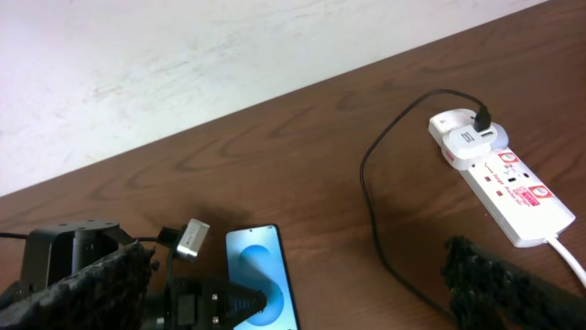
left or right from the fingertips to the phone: left
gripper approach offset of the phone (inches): 9
